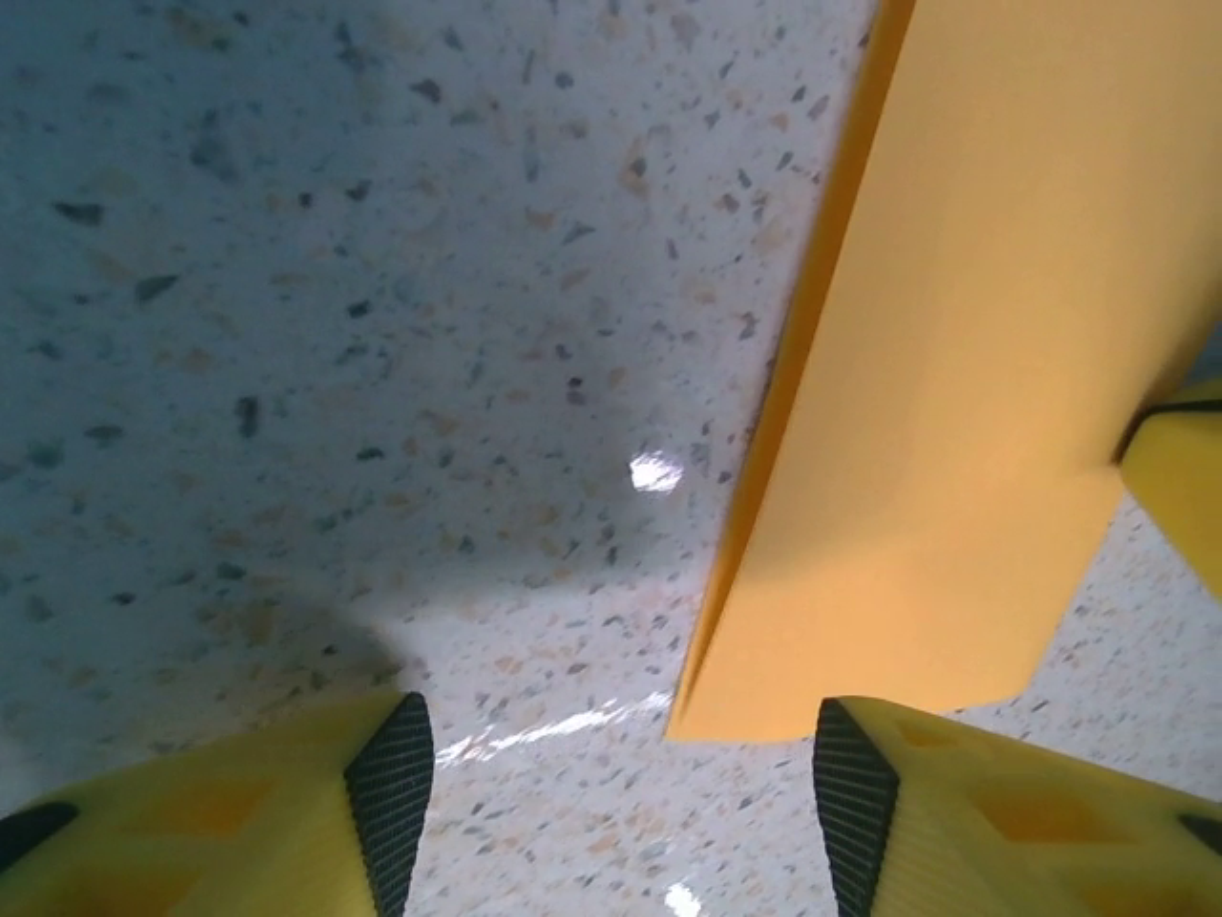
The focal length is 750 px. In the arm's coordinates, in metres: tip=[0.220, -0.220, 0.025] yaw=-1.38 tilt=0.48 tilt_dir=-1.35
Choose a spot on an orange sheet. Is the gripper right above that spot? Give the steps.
Orange sheet: pixel (1007, 285)
Where the gripper would land: (570, 655)
Gap right in the image ≈ 0.072 m
Gap up in the image ≈ 0.045 m
Image right, in the arm's axes = (cos(yaw), sin(yaw)) = (cos(-1.38), sin(-1.38)) = (0.190, -0.982)
Image up, in the arm's axes = (-sin(yaw), cos(yaw)) = (0.982, 0.190)
Move = gap right × image right + gap up × image up = 0.072 × (0.190, -0.982) + 0.045 × (0.982, 0.190) = (0.058, -0.062) m
Goal = tip + move = (0.220, -0.220) + (0.058, -0.062) = (0.278, -0.282) m
Length of the move = √(0.058² + (-0.062)²) = 0.085 m
Lined up (within 0.02 m)? 0.085 ≥ 0.02, so no
